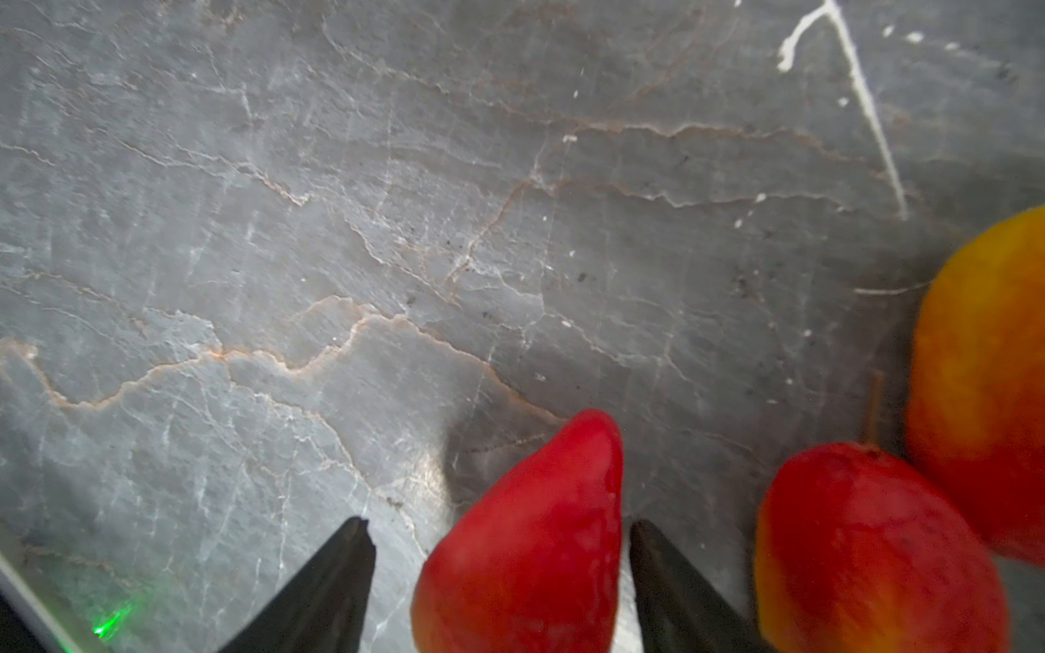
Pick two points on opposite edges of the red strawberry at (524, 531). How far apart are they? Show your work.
Actual size ≈ 4.1 cm
Edge pixels: (451, 530), (621, 533)
Size in the image = sqrt((621 - 451)^2 + (533 - 530)^2) = 170 px
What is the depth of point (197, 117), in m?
0.150
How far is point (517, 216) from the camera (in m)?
0.126
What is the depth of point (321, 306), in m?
0.138
